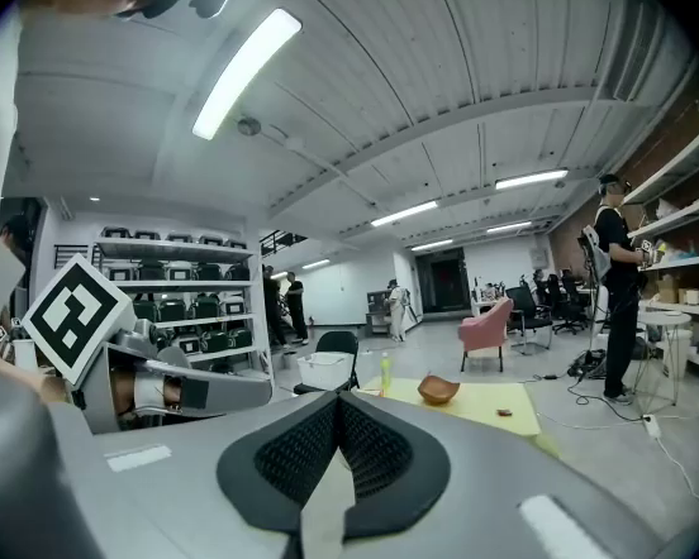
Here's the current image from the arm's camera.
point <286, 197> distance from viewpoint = 115.4 inches.
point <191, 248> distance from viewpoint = 69.7 inches.
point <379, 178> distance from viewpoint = 112.0 inches.
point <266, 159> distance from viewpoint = 83.3 inches.
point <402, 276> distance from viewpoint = 213.6 inches.
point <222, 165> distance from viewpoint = 77.6 inches.
